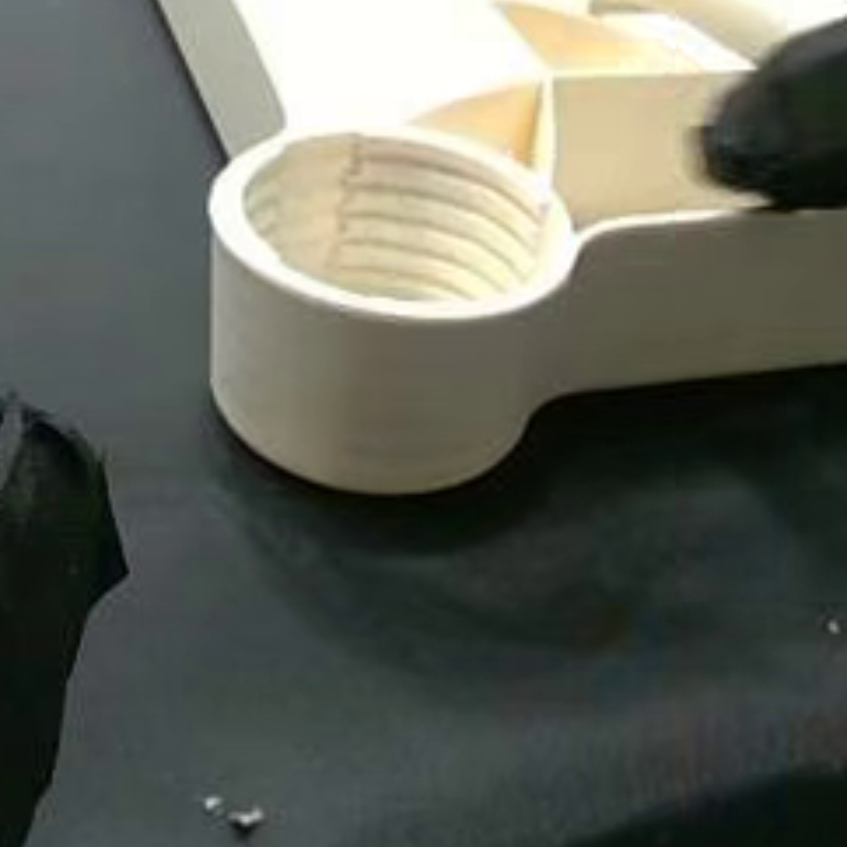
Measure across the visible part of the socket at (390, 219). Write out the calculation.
Actual size: about 5.1 cm
Opposite edges: (238, 203), (565, 239)
Apparent size = sqrt((565 - 238)^2 + (239 - 203)^2) = 329 px
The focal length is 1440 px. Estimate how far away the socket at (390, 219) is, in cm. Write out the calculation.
Depth = focal length * actual size / apparent size = 1440 * 5.1 / 329 = 22.3 cm
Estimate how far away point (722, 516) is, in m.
0.227
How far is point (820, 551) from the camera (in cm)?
22.4
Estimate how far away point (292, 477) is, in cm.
21.8
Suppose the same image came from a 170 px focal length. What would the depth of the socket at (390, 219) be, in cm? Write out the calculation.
Depth = focal length * actual size / apparent size = 170 * 5.1 / 329 = 2.6 cm
